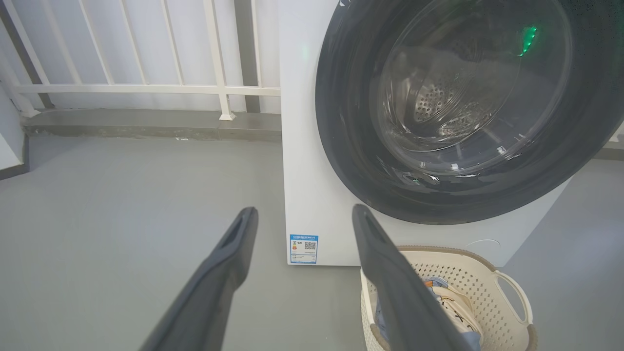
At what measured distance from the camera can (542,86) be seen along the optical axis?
0.376 m

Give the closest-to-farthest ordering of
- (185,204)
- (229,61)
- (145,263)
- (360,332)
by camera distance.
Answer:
(360,332) → (145,263) → (185,204) → (229,61)

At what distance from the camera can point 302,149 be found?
1.372 feet

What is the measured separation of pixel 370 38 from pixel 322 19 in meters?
0.067

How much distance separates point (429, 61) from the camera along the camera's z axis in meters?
0.388

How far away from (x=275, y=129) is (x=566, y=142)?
922mm

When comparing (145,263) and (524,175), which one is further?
(145,263)

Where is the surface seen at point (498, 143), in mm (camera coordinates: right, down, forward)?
(347, -49, 438)

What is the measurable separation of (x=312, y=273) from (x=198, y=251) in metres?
0.302

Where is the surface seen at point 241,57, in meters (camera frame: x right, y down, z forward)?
(-0.294, -0.483, 1.042)

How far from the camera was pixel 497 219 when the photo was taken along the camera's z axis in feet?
1.686

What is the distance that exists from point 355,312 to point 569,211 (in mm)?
929

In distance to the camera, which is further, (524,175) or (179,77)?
(179,77)

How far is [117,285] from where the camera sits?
54.7 cm

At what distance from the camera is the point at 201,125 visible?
1.120 metres

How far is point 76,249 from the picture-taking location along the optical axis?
62.0 centimetres

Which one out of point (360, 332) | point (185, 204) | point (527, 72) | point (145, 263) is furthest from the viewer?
point (185, 204)

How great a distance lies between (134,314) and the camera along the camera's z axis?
0.496 metres

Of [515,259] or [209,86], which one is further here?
[209,86]

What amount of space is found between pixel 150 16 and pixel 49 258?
3.018 ft

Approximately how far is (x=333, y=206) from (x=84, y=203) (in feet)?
2.707

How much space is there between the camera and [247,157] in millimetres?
1052

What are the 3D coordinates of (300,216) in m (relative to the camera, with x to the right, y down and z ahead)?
(-0.019, 0.097, 0.502)
